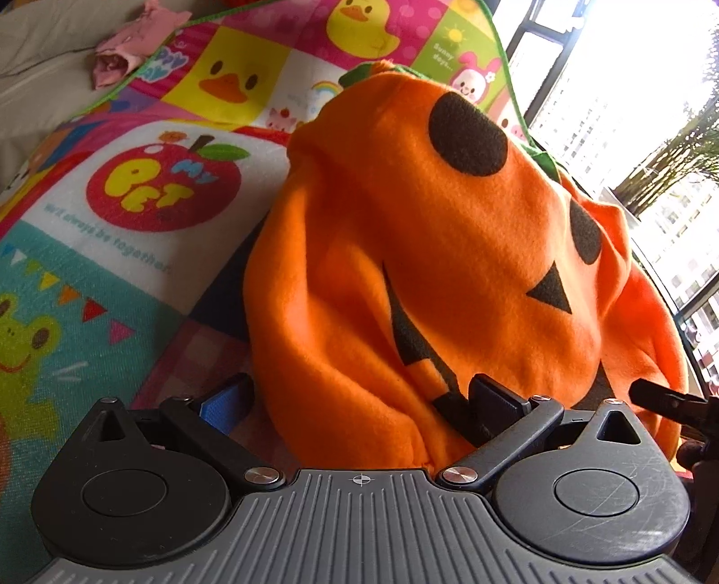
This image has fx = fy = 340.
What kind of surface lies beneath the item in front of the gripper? It is a colourful mat printed with cartoon animals and other pictures.
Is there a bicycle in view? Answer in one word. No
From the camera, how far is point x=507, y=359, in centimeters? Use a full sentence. Seen from the camera, point x=507, y=359 lies at a depth of 16.8 cm.
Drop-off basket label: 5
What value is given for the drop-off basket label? The drop-off basket label is 5.
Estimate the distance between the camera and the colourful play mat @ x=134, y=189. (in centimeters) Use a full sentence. The colourful play mat @ x=134, y=189 lies at roughly 20.3 cm from the camera.
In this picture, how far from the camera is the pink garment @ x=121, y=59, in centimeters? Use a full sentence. The distance from the camera to the pink garment @ x=121, y=59 is 44.4 cm.
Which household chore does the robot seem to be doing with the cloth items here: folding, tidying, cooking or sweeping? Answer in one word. Tidying
